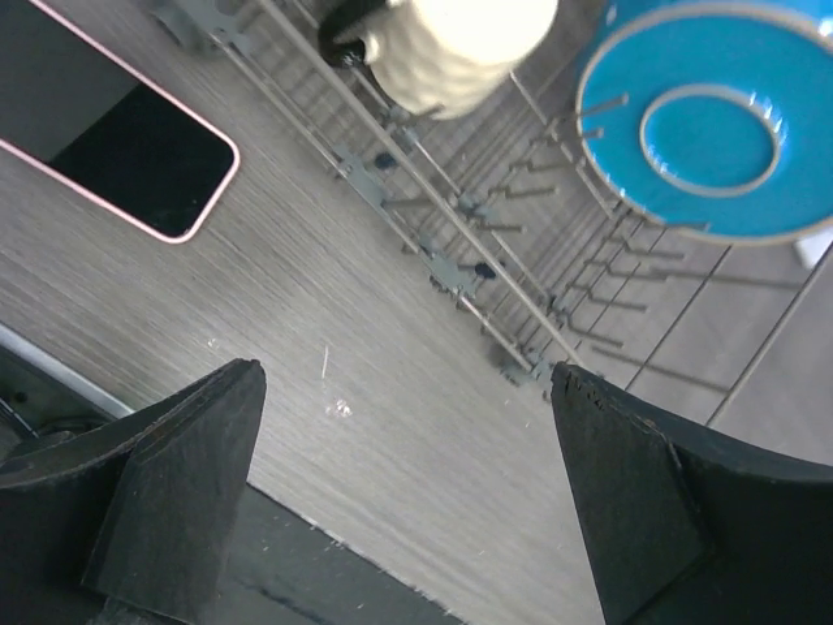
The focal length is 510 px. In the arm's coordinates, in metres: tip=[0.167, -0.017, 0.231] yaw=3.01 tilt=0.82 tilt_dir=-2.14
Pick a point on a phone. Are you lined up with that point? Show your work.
Phone: at (82, 116)
Spot straight below the gripper: (275, 295)
Gap right in the picture ≈ -0.105 m
Gap up in the picture ≈ 0.107 m
Picture right, in the arm's axes = (cos(yaw), sin(yaw)) = (cos(3.01), sin(3.01)) = (-0.991, 0.131)
Picture up, in the arm's axes = (-sin(yaw), cos(yaw)) = (-0.131, -0.991)
Move = gap right × picture right + gap up × picture up = -0.105 × (-0.991, 0.131) + 0.107 × (-0.131, -0.991) = (0.090, -0.120) m
New position = tip + move = (0.167, -0.017) + (0.090, -0.120) = (0.257, -0.137) m
Distance to move = √(0.090² + (-0.120)²) = 0.150 m
Lined up (within 0.02 m)? 0.150 ≥ 0.02, so no
